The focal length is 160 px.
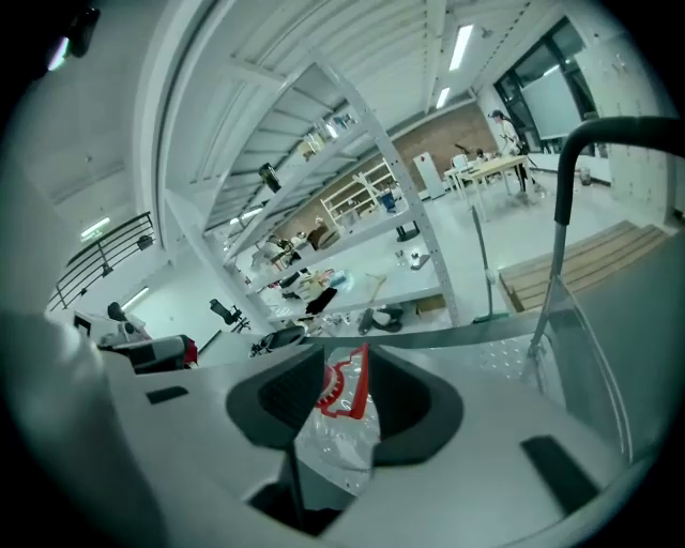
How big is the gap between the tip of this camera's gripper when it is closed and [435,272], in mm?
954

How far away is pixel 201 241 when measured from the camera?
1.49 meters

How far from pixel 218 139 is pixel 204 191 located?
0.96 metres

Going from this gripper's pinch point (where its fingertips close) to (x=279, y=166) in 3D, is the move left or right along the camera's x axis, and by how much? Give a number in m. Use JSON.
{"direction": "left", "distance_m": 0.608}

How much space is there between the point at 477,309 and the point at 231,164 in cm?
213.7

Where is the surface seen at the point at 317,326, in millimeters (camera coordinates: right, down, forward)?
(-311, 681, 1795)

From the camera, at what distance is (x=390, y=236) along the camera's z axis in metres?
3.96

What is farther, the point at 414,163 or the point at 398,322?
the point at 414,163

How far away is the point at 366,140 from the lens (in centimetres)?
76.2

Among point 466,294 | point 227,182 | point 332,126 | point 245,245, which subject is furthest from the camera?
point 245,245

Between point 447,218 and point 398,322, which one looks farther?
point 447,218

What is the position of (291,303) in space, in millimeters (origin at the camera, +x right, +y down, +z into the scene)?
(-607, 405, 1789)

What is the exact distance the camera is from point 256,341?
2252 mm

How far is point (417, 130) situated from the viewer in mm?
3918

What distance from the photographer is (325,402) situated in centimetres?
21.3

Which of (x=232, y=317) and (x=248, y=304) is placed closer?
(x=248, y=304)

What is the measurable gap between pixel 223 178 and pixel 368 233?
3.680 ft

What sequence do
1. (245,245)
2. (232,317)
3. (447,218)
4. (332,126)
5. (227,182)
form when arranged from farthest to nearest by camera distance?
1. (232,317)
2. (447,218)
3. (245,245)
4. (227,182)
5. (332,126)

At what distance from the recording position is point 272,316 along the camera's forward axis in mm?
1798

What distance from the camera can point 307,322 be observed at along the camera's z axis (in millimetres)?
1897

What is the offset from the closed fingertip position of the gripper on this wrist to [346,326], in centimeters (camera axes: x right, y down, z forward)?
(2.9, 55.2, 149.8)

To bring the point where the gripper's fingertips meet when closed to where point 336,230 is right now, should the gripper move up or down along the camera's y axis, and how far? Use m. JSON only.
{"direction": "up", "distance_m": 0.290}

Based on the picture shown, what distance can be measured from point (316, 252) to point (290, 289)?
99.1 cm

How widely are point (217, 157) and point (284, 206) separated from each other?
6.313 ft

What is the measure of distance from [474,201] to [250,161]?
4036 mm

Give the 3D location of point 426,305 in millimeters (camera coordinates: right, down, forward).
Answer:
(647, 292, 1168)

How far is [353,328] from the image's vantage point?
152.8 cm
